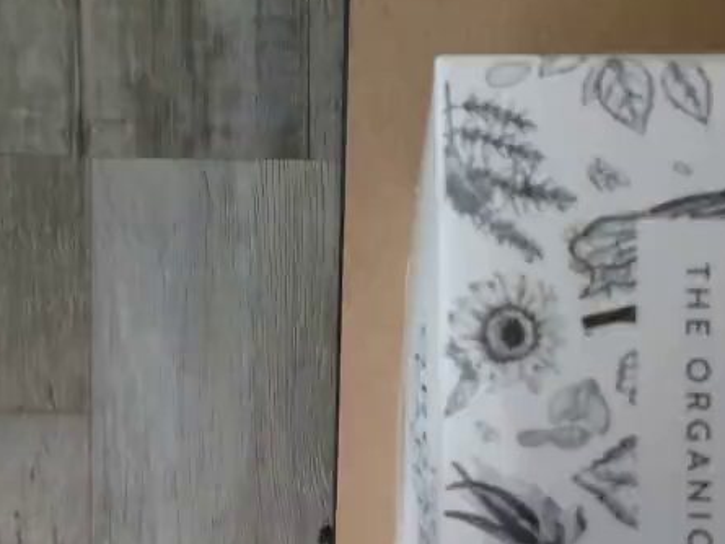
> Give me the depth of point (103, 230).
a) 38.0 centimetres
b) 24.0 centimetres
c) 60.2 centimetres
a
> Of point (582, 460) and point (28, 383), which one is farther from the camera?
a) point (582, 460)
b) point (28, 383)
b
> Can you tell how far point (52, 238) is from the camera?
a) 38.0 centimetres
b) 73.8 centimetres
a
